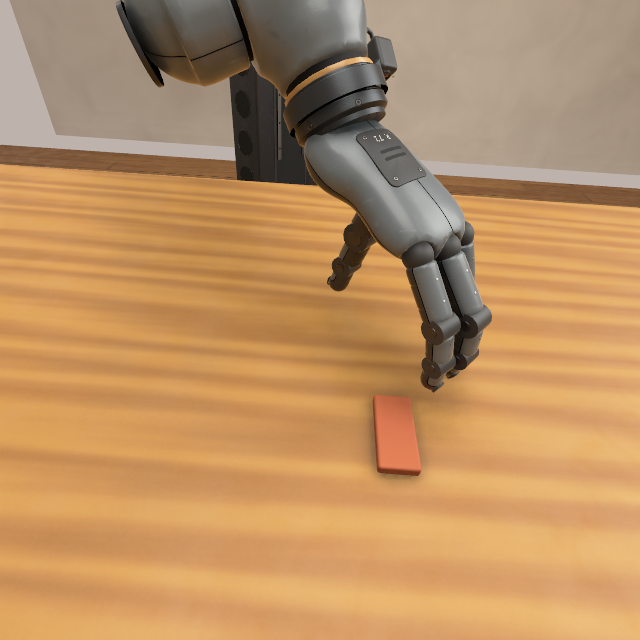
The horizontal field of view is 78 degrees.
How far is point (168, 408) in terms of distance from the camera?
0.284 metres

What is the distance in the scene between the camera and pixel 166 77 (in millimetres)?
2864

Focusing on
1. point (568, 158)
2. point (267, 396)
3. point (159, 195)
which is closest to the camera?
point (267, 396)

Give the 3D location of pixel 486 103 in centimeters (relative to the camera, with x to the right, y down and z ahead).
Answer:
(123.6, -160.7, 291.5)

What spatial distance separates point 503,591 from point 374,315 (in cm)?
23.2

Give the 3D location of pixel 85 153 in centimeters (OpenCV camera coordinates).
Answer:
(-170.0, -120.7, 284.8)

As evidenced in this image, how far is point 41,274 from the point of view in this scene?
40.1 centimetres

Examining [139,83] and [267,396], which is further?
[139,83]

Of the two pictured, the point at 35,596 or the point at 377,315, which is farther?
the point at 377,315

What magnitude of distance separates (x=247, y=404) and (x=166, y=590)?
4.75 inches

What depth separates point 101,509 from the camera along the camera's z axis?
22.7 centimetres

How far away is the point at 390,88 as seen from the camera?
287.0 cm

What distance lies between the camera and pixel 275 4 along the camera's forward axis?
0.206m

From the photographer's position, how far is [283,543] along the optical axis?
219 mm

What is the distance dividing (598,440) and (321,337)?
223 mm

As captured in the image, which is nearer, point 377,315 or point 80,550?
point 80,550

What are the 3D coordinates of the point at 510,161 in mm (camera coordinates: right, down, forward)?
(1539, -1281, 3174)

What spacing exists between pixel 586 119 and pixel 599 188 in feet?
1.782

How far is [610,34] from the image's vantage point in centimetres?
263.5

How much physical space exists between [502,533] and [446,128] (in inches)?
131.58

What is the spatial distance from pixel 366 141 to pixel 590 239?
46.2cm

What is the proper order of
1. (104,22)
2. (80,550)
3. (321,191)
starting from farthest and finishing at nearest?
(104,22) → (321,191) → (80,550)

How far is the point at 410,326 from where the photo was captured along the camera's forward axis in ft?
1.218
